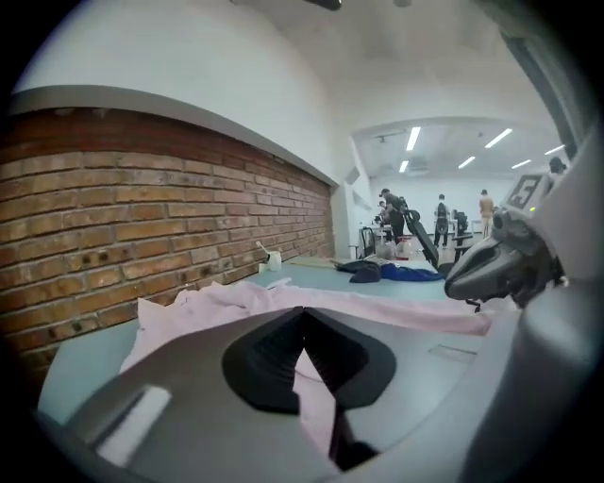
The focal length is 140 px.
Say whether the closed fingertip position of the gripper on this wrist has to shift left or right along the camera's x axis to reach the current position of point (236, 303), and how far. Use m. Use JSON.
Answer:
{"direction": "left", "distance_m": 0.190}

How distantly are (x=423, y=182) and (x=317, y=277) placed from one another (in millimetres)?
5714

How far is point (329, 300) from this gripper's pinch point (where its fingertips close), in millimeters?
308

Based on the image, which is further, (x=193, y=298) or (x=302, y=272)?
(x=302, y=272)

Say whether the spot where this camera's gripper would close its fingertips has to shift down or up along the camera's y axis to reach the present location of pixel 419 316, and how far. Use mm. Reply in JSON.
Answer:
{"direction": "down", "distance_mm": 116}

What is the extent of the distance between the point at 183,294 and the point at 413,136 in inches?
182.96

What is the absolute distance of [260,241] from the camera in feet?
2.441

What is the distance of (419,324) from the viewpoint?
22.3cm

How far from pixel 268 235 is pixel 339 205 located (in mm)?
1200

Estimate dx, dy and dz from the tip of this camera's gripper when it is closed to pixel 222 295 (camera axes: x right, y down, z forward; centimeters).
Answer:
(-25.3, 12.4, 28.8)

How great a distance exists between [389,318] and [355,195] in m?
2.651

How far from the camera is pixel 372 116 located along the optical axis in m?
1.379

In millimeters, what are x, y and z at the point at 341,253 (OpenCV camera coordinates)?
(521, 179, 1781)

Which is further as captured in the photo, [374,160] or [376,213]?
[376,213]

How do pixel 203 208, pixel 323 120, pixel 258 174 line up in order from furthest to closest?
pixel 323 120 → pixel 258 174 → pixel 203 208

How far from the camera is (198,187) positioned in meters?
0.471

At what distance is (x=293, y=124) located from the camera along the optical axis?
0.798 meters

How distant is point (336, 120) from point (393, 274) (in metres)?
2.095

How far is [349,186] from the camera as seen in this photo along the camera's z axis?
1850mm

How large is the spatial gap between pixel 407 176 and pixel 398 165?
50.0 centimetres

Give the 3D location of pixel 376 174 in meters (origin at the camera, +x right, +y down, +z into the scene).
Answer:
(2.730, -2.367, 4.534)

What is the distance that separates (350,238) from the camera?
1.724m

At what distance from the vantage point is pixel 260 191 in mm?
751

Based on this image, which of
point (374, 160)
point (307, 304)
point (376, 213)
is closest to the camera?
point (307, 304)

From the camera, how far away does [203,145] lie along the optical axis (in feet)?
1.528

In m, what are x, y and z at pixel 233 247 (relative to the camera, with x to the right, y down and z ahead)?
(-0.302, 0.037, 0.608)

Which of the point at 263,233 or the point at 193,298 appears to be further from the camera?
the point at 263,233
